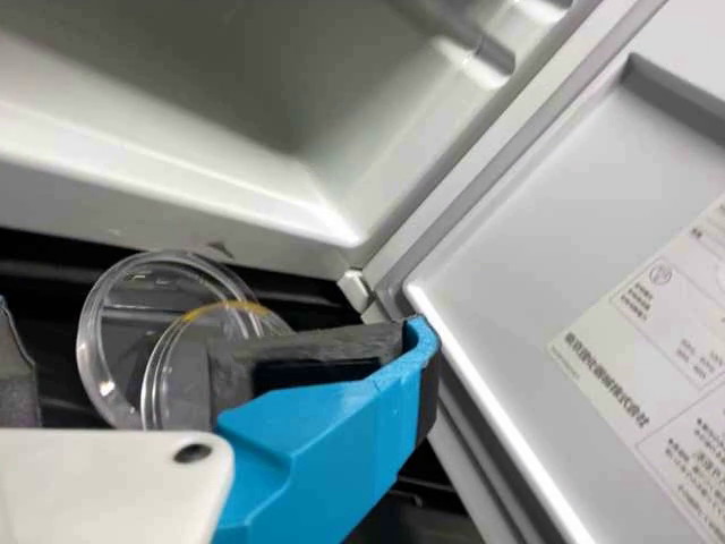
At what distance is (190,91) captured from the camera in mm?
364

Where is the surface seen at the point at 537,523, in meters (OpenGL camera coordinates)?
(0.083, -0.116, -0.237)

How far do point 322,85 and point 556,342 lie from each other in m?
0.252

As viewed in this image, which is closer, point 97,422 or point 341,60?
point 97,422

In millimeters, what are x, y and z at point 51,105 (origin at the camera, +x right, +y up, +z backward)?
(-142, 77, -237)

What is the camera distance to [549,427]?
247mm

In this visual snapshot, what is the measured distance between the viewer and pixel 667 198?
0.766 ft

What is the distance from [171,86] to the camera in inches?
13.78

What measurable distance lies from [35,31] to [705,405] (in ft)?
1.237

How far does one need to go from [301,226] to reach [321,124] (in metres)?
0.104

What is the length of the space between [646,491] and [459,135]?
206 millimetres

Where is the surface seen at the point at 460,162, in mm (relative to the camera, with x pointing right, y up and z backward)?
(63, 67, -310)

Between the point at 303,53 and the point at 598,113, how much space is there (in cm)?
23.4

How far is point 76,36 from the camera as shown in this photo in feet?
1.012

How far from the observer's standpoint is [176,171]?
264 mm

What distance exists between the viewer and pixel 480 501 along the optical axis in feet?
0.857

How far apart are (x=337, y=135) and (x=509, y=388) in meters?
0.212

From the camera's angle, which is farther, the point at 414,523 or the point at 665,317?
the point at 414,523

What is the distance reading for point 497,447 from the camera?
25.9 cm

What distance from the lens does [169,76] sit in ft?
1.180
